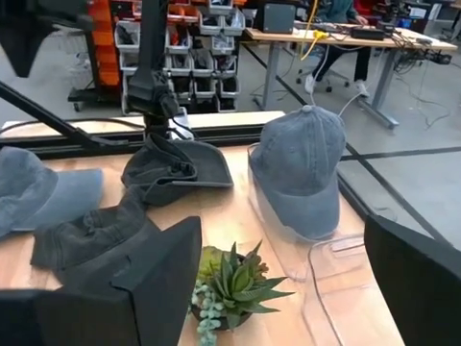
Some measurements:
From the wrist cam's viewpoint, getting the tool on the small potted succulent at (233, 286) means going down.
Straight-line range from the fingertips to the hat at (295, 157): 0.368 metres.
In the pointing direction, the distance still to close between the jaws and the small potted succulent at (233, 286) is 0.192 metres.
